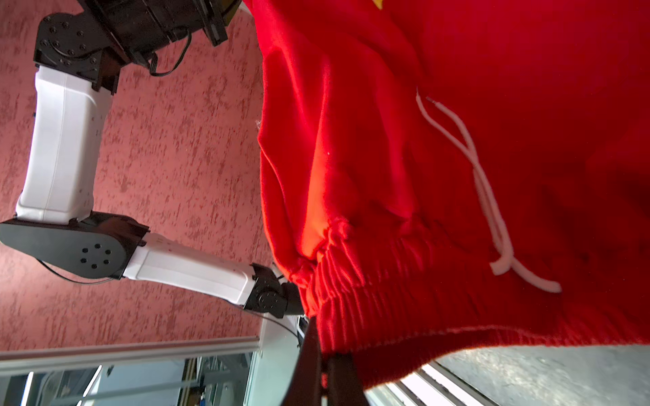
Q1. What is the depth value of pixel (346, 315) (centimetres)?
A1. Roughly 8.0cm from the viewpoint.

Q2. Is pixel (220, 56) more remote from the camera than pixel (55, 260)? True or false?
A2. True

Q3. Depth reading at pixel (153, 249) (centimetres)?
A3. Roughly 34.4cm.

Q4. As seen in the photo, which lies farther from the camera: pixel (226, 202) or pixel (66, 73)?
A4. pixel (226, 202)

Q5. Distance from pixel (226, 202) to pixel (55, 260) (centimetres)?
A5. I get 44.9cm.

